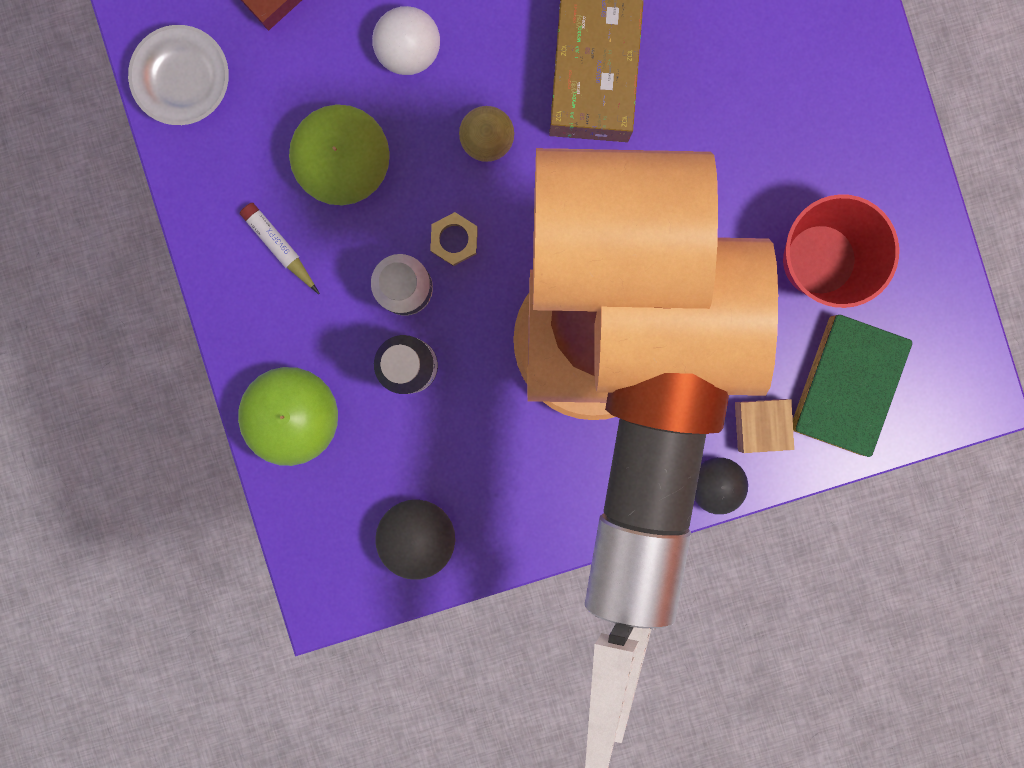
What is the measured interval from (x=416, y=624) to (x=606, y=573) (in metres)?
1.342

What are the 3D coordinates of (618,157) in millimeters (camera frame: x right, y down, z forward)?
(66, -140, 1180)

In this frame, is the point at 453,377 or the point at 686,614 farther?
the point at 686,614

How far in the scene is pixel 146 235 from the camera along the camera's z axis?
8.414ft

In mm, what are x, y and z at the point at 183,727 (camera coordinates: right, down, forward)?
(-443, 463, 2565)

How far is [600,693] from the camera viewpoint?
1233 mm

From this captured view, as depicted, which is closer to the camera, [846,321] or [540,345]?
[540,345]

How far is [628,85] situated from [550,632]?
116.9 centimetres

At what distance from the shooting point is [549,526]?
162.1 cm

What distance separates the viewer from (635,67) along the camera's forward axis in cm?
155.0

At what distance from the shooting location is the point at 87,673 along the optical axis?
2565 millimetres

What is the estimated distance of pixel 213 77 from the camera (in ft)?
5.298

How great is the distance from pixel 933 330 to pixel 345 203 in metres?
0.510

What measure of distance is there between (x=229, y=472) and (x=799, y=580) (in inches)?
30.80

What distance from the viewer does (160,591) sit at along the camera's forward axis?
256.5 cm

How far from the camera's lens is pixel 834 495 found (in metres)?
2.565

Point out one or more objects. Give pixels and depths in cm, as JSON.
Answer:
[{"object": "bowl", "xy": [178, 75], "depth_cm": 161.7}]

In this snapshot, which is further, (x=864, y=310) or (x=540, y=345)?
(x=864, y=310)
